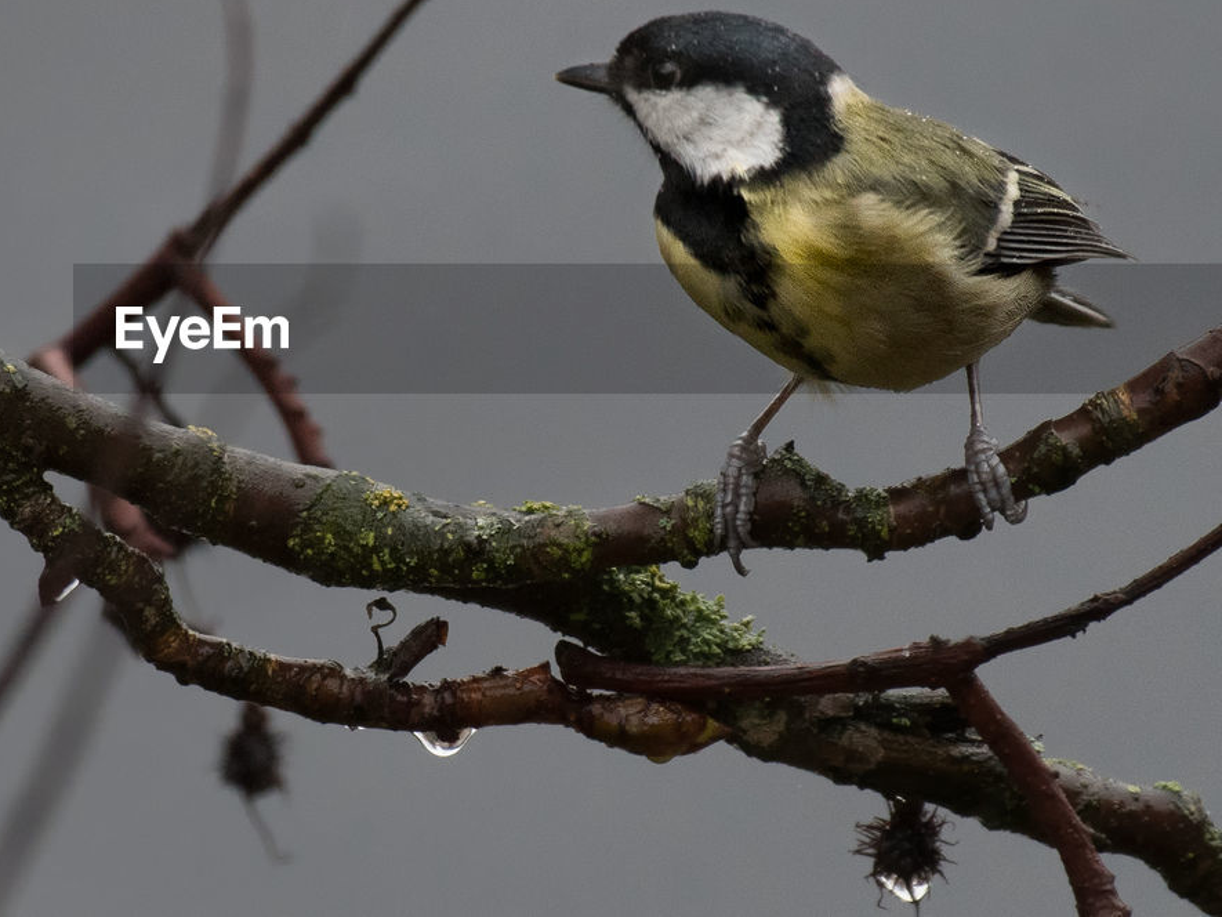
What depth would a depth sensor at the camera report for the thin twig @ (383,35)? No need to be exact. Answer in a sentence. The camera sees the thin twig @ (383,35) at a depth of 385 millimetres.
